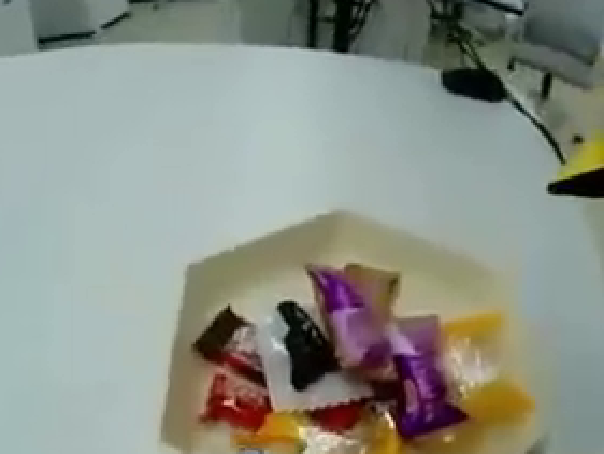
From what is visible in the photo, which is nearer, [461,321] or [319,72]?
[461,321]

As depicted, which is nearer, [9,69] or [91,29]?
[9,69]

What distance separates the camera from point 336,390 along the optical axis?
222 millimetres

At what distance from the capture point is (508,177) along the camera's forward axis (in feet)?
1.42

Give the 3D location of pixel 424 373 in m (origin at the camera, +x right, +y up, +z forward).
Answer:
(0.063, -0.071, 0.214)

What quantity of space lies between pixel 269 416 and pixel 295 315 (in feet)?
0.19

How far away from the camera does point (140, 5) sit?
4266 millimetres

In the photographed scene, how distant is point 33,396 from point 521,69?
135.38 inches

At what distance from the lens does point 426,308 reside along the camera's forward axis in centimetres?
28.9

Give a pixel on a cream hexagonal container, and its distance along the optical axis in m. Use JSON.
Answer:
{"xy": [246, 282], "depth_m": 0.288}

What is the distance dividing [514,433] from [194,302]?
7.68 inches

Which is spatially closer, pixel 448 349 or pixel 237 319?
pixel 448 349

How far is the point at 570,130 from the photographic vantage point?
2357mm

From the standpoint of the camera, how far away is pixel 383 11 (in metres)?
2.13

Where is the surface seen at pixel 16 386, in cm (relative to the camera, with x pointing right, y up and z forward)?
(-17.8, -9.3, 22.8)

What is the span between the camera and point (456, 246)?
34.5 centimetres

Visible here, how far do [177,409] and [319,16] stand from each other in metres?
1.89

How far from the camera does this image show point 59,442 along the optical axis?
204 millimetres
